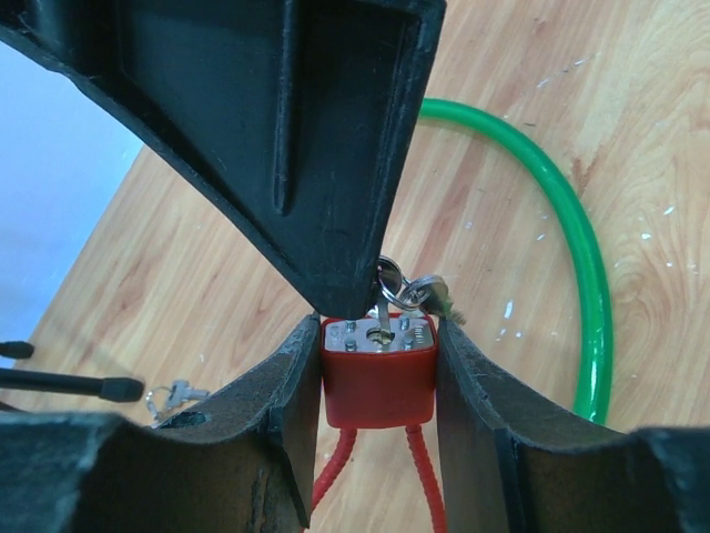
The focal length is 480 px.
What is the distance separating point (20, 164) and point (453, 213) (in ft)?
1.570

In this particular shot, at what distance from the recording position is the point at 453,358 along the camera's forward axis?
10.8 cm

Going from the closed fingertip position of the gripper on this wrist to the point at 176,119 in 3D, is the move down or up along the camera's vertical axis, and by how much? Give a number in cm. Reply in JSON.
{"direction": "up", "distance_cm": 4.8}

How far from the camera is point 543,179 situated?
0.226 metres

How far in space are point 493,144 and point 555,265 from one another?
0.085m

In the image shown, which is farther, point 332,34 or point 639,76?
point 639,76

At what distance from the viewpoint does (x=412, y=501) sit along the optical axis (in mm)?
209

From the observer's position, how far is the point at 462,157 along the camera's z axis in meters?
0.274

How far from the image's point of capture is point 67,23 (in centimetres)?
8.1

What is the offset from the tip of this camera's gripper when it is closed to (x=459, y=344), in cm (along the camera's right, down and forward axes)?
(1.7, 0.0, -3.2)

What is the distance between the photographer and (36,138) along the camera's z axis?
1.703 ft

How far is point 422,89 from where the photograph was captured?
8.3 cm

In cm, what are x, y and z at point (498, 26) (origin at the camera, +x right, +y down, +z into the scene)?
(9.2, -15.3, 30.0)

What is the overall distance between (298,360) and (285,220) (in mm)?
31

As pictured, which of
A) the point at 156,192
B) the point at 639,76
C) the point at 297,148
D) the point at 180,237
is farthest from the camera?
the point at 156,192

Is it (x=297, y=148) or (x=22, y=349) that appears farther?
(x=22, y=349)

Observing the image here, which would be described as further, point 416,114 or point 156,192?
point 156,192

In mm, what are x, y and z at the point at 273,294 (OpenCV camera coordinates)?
(-53, 19, 323)

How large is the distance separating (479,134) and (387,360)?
18.6cm

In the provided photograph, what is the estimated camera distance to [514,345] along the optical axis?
210mm

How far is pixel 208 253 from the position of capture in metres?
0.392

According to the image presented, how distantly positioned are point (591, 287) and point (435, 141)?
0.458ft

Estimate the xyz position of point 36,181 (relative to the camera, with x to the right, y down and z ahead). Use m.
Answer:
(-0.336, -0.090, 0.528)

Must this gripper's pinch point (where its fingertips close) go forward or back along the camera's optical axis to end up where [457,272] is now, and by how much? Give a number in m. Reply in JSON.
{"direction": "forward", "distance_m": 0.095}

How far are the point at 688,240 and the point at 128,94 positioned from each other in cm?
20.0

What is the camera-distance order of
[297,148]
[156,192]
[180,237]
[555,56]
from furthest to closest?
[156,192], [180,237], [555,56], [297,148]

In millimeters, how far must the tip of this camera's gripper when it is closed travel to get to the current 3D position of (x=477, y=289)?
99
